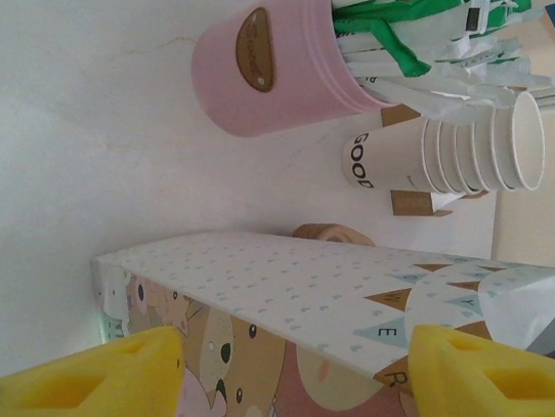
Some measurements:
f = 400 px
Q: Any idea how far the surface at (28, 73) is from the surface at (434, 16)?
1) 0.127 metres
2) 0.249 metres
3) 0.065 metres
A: 2
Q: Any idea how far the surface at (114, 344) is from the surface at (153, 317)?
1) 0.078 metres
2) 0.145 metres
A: 2
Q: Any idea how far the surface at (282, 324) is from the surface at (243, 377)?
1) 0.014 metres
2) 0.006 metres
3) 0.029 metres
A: 3
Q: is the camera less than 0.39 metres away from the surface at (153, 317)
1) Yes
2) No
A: 1
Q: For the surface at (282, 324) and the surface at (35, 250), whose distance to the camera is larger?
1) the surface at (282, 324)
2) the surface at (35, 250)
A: 2
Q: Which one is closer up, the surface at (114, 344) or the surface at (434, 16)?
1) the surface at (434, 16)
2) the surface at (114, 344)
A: 2
